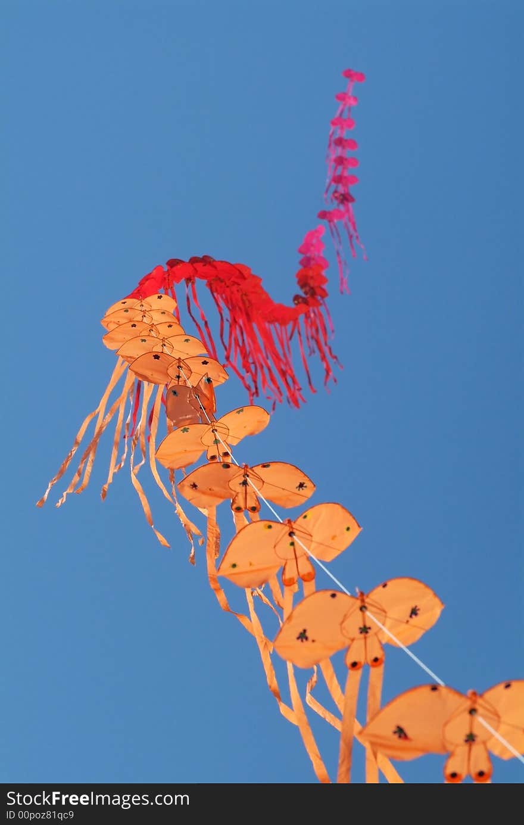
Q: Quick one: depth of the kite wing at pixel column 414, row 722?
A: The camera is separated from the kite wing at pixel column 414, row 722 by 2.95 metres.
Q: Quick one: depth of pixel column 230, row 489?
A: The camera is separated from pixel column 230, row 489 by 3.79 metres.
Q: Quick one: depth of pixel column 439, row 709?
A: The camera is separated from pixel column 439, row 709 by 2.94 metres.
Q: Quick one: depth of pixel column 176, row 379?
A: The camera is separated from pixel column 176, row 379 by 4.25 metres.
